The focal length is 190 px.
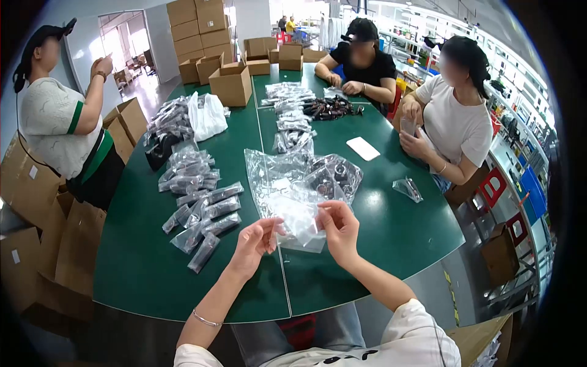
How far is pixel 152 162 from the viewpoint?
551 mm

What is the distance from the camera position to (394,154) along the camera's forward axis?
0.58 metres

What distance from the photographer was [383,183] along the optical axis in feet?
1.65

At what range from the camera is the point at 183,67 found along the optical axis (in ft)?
3.30

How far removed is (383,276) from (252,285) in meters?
0.27

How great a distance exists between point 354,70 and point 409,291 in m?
1.22

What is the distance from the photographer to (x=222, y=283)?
303 millimetres

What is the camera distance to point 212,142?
2.235ft

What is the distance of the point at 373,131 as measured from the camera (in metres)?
0.67

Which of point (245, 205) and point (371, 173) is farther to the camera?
point (371, 173)

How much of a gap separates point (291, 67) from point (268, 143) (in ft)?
2.84

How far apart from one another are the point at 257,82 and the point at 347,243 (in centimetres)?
107.3

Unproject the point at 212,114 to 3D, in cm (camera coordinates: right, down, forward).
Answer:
(-24.3, -28.4, 65.8)

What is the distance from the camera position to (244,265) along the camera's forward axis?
31.5 cm

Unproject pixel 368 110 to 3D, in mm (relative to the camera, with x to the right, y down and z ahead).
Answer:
(437, -367, 755)

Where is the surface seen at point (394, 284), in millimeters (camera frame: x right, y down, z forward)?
(232, 188, 275)

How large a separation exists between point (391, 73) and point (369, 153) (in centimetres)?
71.3

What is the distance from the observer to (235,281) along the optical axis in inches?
12.14

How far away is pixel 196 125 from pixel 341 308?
2.563 feet
